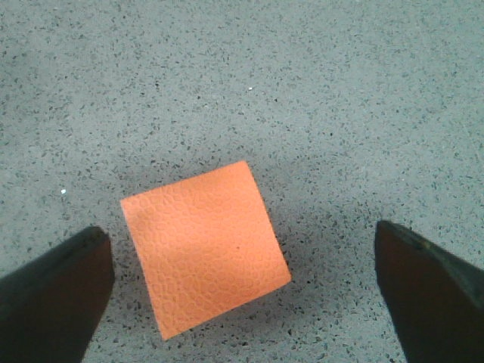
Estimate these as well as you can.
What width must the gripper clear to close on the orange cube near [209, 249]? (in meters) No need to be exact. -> roughly 0.06 meters
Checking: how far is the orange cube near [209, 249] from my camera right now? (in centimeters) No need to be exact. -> About 16 centimeters.
